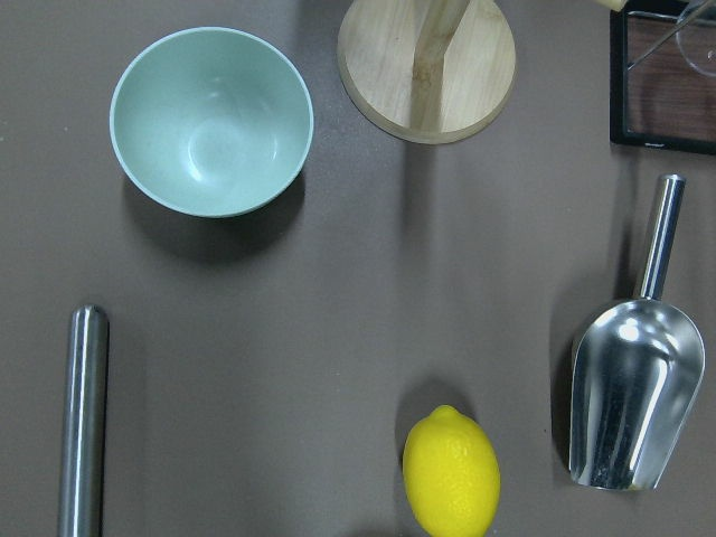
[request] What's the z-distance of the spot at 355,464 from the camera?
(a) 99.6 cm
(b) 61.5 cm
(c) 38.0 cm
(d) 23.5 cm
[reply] (c) 38.0 cm
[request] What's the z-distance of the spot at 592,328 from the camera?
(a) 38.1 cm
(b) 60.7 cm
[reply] (a) 38.1 cm
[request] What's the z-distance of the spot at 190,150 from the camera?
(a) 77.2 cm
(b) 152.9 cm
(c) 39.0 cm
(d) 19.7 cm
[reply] (c) 39.0 cm
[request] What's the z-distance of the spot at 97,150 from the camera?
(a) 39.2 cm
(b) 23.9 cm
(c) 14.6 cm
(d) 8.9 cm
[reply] (a) 39.2 cm
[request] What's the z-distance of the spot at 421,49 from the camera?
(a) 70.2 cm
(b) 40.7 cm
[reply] (b) 40.7 cm
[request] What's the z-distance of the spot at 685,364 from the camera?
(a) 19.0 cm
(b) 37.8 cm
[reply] (b) 37.8 cm
